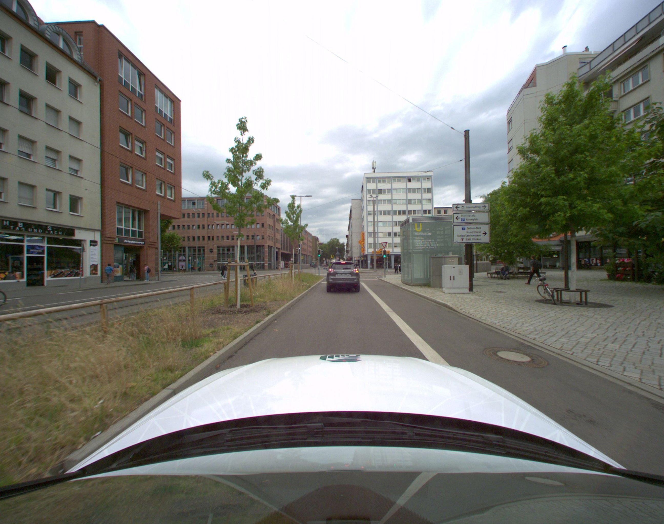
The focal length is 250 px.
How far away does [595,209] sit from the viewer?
23.8ft

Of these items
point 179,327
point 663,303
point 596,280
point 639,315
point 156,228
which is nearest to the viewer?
point 179,327

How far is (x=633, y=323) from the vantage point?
5.85m

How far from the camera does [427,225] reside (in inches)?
620

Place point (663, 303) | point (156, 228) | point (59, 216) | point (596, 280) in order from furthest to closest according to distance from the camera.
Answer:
point (156, 228)
point (59, 216)
point (596, 280)
point (663, 303)

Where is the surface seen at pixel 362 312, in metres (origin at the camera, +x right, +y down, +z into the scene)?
(0.82, 1.61, 7.75)

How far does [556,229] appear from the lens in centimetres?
924

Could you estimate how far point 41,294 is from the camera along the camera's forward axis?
1477 centimetres

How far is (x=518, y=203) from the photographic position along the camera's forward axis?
30.3ft

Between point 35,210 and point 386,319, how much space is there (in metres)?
24.0

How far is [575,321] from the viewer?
19.8 feet

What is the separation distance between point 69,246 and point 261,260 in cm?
5144

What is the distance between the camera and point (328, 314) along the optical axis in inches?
294

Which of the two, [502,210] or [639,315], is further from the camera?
[502,210]

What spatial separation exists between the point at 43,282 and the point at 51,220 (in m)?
4.27

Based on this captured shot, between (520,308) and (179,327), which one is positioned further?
(520,308)

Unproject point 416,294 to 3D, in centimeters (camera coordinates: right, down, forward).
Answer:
(396, 168, 1238)

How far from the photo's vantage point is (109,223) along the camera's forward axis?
21716 mm

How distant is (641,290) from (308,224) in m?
17.1

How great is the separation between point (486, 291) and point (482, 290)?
272 millimetres

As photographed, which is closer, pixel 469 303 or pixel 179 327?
pixel 179 327

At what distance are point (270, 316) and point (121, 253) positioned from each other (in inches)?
997

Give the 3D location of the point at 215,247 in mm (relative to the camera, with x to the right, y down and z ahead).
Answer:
(-33064, -3430, 67588)
